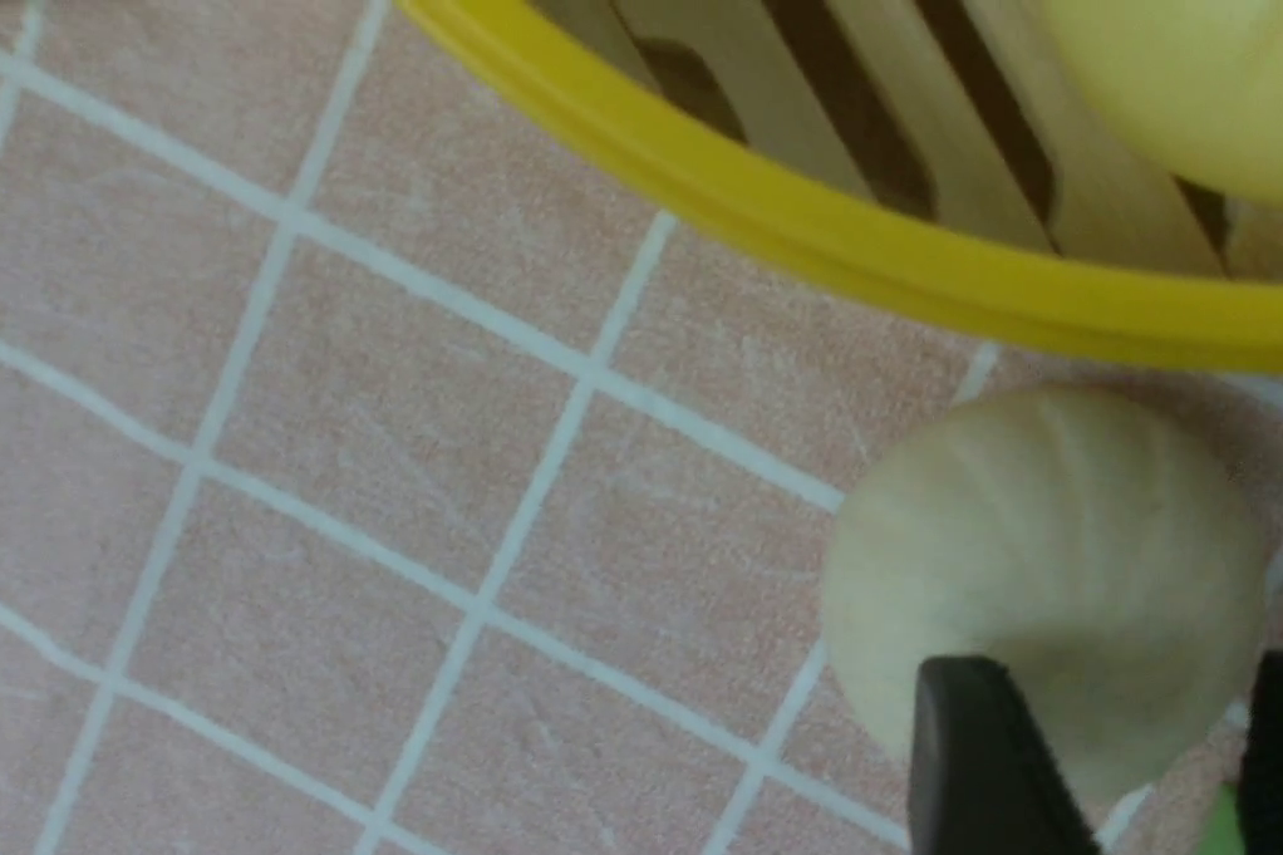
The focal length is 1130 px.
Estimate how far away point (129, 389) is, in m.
0.17
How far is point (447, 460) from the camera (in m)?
0.16
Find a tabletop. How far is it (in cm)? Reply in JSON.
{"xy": [340, 529], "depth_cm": 16.7}
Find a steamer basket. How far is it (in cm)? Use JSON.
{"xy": [844, 256], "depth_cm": 9.7}
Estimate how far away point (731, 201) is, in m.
0.10
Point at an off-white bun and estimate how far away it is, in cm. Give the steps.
Location: (1043, 553)
Edges: (832, 536), (1263, 643)
Apparent size = √((1263 − 832)² + (643 − 536)²) = 444 px
Real size ≈ 5.0 cm
Distance = focal length × real size ÷ apparent size = 1130 × 5.0 ÷ 444 = 12.7 cm
